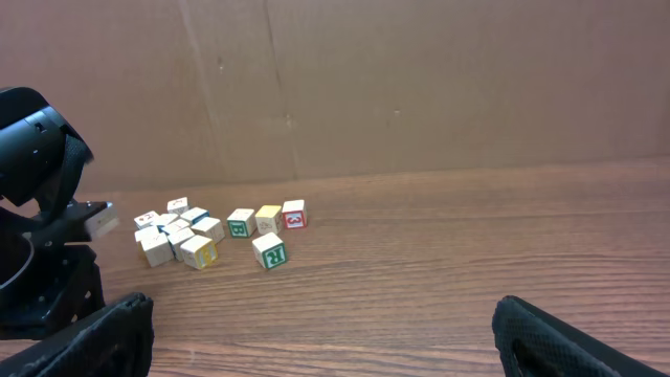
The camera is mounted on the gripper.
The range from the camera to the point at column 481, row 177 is 56.3 cm.
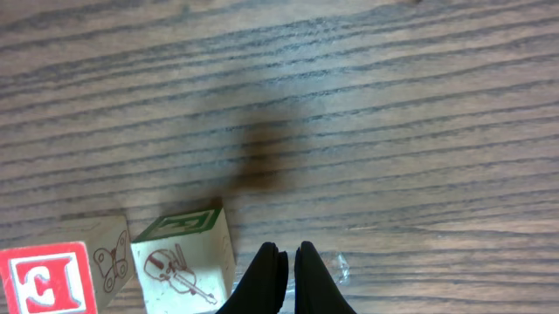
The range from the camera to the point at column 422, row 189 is 13.4 cm.
